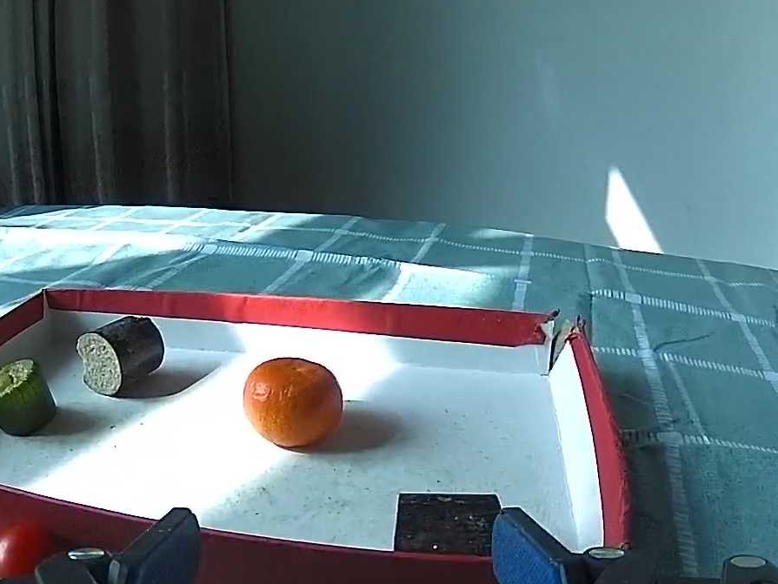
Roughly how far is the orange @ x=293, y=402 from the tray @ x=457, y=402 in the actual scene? approx. 9.3 centimetres
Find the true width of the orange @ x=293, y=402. approx. 4.3 centimetres
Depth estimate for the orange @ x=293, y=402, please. approx. 27.3 centimetres
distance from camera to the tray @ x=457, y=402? approx. 32.4 centimetres
